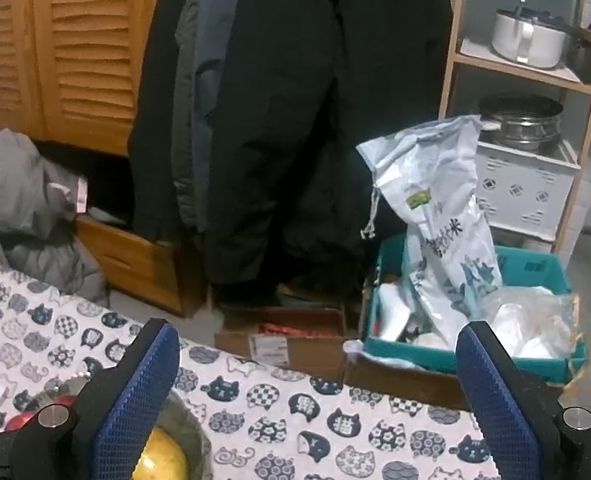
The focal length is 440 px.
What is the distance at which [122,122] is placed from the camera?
2.756ft

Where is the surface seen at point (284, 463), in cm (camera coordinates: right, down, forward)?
(-1.4, 22.8, 41.5)

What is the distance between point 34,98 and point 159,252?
1.615 feet

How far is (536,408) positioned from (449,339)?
0.599 metres

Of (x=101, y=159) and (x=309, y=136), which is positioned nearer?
(x=309, y=136)

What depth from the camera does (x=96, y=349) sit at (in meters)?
0.543

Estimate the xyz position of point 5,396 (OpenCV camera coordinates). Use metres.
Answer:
(-0.385, 0.211, 0.473)

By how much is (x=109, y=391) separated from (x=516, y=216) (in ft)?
2.742

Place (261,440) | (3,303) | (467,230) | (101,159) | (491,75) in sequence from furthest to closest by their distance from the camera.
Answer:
(101,159), (491,75), (467,230), (3,303), (261,440)

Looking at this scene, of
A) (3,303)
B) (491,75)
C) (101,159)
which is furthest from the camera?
(101,159)

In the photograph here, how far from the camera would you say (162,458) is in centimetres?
37.7

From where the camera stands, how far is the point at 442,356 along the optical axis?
592 millimetres

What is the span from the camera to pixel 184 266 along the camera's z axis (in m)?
1.022

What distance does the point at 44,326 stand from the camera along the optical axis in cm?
56.7

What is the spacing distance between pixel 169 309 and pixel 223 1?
2.496 feet

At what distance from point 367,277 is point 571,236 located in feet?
2.436

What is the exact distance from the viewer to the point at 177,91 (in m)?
0.666

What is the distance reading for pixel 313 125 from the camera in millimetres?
681

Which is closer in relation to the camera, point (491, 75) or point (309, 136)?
point (309, 136)

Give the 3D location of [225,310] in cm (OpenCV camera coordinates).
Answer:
(-16.3, 16.3, 101.3)

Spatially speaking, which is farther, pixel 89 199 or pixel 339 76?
pixel 89 199

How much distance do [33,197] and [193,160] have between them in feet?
1.470

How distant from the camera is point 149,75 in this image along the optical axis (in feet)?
2.283
